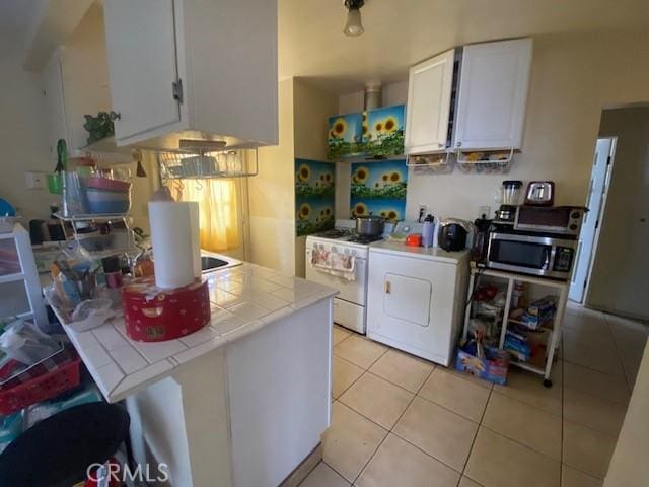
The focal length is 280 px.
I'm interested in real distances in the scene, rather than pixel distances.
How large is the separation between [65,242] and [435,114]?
8.45 feet

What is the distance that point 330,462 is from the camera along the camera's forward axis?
1.46 meters

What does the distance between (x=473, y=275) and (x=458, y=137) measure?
1.05 metres

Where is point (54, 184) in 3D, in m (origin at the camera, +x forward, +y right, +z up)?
(1.40, -1.37, 0.30)

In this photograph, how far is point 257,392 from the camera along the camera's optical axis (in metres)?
1.05

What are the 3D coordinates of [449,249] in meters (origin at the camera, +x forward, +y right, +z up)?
(2.23, 1.01, -0.05)

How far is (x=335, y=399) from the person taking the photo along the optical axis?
1.88m

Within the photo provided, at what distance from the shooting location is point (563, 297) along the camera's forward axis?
1.85 m

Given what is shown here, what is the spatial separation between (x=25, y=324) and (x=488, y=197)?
3.00m

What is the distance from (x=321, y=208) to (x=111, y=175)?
7.16ft

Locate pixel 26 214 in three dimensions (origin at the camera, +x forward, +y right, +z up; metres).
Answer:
(1.82, -1.97, 0.19)

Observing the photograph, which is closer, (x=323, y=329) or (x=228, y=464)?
(x=228, y=464)

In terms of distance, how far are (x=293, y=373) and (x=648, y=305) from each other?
3958 mm

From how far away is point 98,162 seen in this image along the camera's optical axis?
1661 millimetres

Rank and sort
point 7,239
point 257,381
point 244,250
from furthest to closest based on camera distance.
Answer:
point 244,250 → point 7,239 → point 257,381

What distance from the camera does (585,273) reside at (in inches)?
128

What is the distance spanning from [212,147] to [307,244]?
171 cm

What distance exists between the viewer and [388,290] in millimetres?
2350

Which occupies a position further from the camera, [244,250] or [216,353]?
[244,250]

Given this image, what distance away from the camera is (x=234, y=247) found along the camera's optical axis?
10.5 feet

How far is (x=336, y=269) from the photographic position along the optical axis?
2578 millimetres

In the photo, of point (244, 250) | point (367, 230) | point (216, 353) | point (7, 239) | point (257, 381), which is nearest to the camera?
point (216, 353)

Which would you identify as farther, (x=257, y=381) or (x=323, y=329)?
(x=323, y=329)
